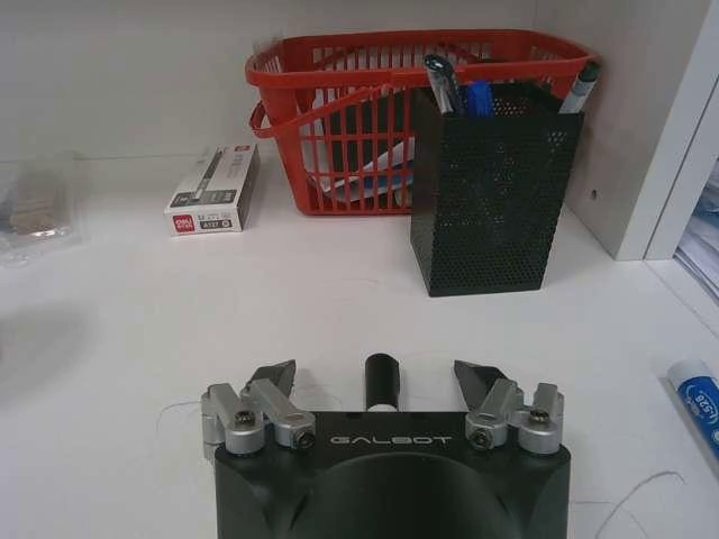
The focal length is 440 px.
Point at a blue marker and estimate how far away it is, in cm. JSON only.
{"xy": [697, 392], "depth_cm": 19.4}
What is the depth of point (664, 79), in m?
0.25
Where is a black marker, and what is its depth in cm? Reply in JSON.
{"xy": [383, 383], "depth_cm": 20.1}
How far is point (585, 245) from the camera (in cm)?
31.7
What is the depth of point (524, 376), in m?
0.22
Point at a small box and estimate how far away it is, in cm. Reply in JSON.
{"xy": [215, 189], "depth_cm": 36.7}
